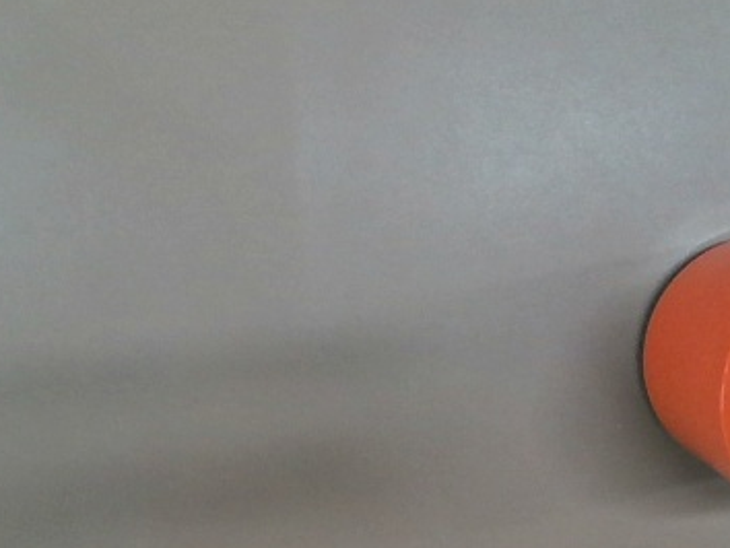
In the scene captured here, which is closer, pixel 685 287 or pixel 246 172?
pixel 685 287

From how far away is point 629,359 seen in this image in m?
0.61

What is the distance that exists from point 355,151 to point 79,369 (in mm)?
280

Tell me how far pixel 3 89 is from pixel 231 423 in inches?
12.16

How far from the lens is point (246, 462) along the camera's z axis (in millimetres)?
639

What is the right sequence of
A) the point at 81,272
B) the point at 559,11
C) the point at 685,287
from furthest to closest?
the point at 81,272 > the point at 559,11 > the point at 685,287

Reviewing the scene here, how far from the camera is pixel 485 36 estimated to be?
599 millimetres

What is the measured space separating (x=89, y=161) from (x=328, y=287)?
207 millimetres

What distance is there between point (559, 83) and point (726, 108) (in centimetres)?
12.5

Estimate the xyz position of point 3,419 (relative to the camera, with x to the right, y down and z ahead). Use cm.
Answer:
(-29.3, 11.9, 65.3)

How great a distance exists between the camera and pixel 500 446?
2.039ft

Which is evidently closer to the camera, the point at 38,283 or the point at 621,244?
the point at 621,244

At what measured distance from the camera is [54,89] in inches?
24.71

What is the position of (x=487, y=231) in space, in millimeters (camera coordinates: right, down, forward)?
(94, -31, 610)

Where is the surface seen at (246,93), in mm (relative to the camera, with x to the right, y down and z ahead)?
(-88, -134, 616)

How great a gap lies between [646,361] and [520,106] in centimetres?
21.4

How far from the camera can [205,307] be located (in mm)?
632

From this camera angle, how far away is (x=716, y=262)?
1.776 feet

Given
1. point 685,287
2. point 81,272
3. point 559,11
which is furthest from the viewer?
point 81,272

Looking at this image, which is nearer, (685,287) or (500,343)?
(685,287)

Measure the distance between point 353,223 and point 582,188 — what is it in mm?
175

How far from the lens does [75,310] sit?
0.64 metres

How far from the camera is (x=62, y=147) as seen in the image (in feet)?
2.07
